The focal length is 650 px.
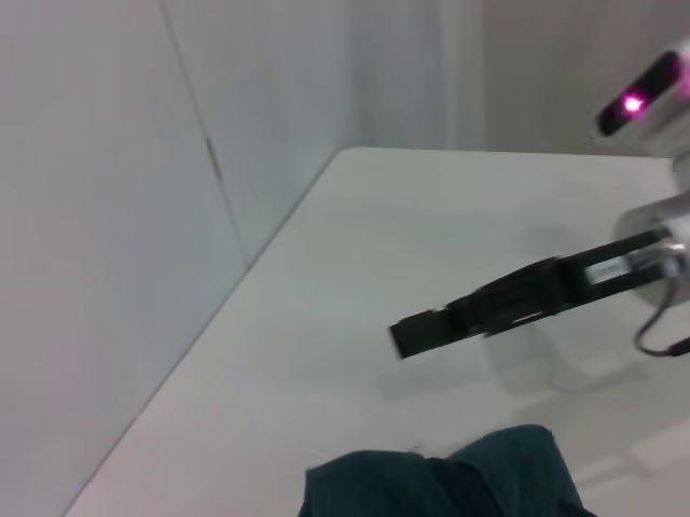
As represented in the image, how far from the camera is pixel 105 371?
47.6 centimetres

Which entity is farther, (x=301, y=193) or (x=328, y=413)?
(x=301, y=193)

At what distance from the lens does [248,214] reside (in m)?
0.632

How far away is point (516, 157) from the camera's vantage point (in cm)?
74.5

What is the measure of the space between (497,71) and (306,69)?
754 mm

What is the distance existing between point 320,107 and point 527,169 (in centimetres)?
24.0

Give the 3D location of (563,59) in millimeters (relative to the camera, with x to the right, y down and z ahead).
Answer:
(426, -384, 1259)

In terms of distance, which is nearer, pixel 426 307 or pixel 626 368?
pixel 626 368

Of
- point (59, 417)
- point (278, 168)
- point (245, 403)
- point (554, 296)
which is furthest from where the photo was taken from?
point (278, 168)

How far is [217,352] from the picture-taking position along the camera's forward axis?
562 millimetres

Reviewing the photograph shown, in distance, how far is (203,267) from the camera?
1.881 ft

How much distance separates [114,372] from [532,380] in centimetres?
30.9

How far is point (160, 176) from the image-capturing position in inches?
19.83

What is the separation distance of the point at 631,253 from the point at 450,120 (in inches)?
37.03

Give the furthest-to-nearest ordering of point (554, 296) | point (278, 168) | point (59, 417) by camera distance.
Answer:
point (278, 168) → point (59, 417) → point (554, 296)

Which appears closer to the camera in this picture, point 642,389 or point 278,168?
point 642,389

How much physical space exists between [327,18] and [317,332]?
370 mm

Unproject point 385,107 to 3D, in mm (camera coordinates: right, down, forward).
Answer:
(66, -220, 933)

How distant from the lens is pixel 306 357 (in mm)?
544

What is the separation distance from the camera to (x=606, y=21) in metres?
1.173

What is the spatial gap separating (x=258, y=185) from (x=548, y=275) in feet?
1.130

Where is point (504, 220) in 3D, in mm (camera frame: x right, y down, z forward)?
(165, -41, 657)

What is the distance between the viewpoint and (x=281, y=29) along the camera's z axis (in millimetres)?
645
